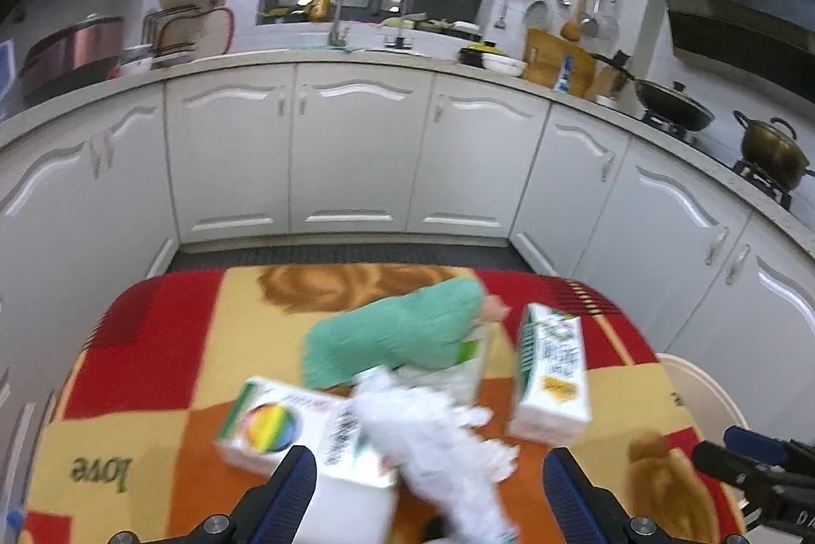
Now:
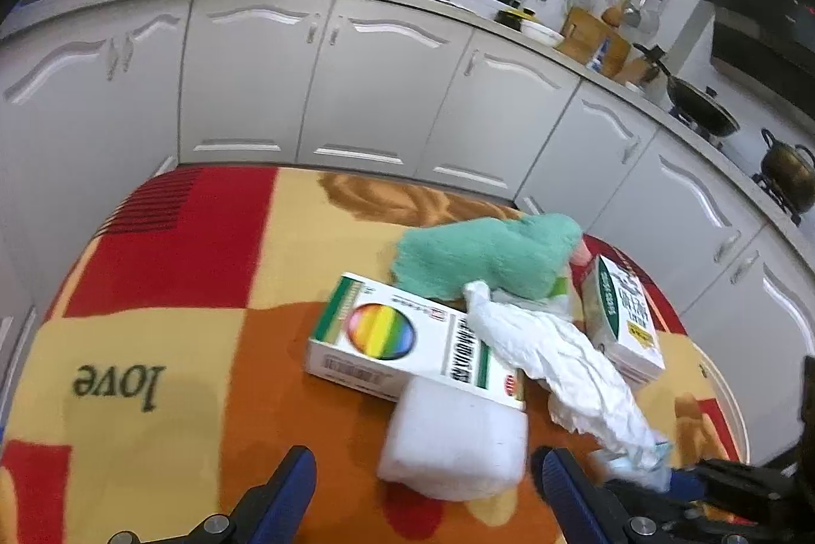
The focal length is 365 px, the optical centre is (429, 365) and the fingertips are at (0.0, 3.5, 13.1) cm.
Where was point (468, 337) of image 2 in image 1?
[347, 425]
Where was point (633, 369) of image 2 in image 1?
[547, 426]
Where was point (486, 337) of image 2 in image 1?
[361, 425]
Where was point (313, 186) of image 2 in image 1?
[252, 285]
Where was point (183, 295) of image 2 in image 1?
[144, 401]
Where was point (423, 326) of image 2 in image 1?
[308, 419]
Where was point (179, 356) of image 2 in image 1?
[142, 450]
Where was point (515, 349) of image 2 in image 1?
[382, 435]
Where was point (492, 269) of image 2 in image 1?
[383, 351]
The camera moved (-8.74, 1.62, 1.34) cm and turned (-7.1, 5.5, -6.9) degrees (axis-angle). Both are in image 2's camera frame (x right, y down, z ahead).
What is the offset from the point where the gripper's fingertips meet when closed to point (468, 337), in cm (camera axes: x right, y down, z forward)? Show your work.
Same point in image 1: (347, 425)
Lens distortion: small
With the camera's turn undone = (347, 425) rotated by (7.1, -5.5, 6.9) degrees = (306, 368)
Disparity in x = 306 - 468 = -162 px
Pixels from centre = 306 - 429 = -123 px
Depth = (focal length · move right - pixels from centre · move ahead) / disparity = (365 · (-8.74) - (-123) · 1.34) / (-162) = (-3190.1 - (-164.82)) / (-162) = -3025.28 / (-162) = 18.7 cm
Right of the camera = (x - centre x) · depth / focal length = (468 - 429) · 18.7 / 365 = 2.0 cm
Down from the camera = (y - centre y) · depth / focal length = (337 - 365) · 18.7 / 365 = -1.4 cm
Offset = (right, down, depth) - fingertips = (2.0, -1.4, 18.7) - (0.0, 3.5, 13.1) = (2.0, -4.9, 5.6) cm
Between the fingers? no
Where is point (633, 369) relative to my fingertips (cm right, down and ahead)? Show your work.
Same point in image 1: (547, 426)
Lens distortion: too large to triangulate
Estimated depth ≈ 22.5 cm
Right of the camera ≈ 14.2 cm
Down from the camera ≈ 0.3 cm
Offset = (right, down, depth) - fingertips = (14.2, 0.3, 22.5) - (0.0, 3.5, 13.1) = (14.2, -3.2, 9.4) cm
Between the fingers? no
